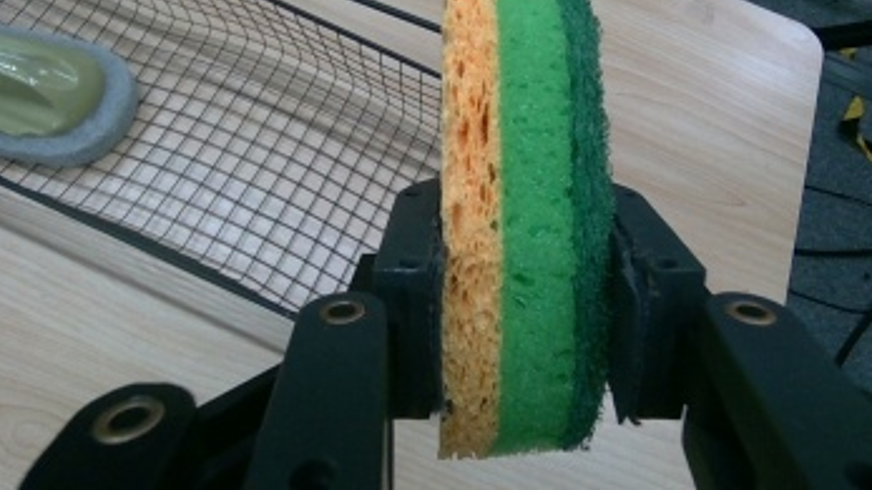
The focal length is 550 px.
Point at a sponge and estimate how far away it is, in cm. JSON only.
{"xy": [526, 202], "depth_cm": 8.2}
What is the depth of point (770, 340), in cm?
6.5
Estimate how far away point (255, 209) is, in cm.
32.6
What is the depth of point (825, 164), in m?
1.12
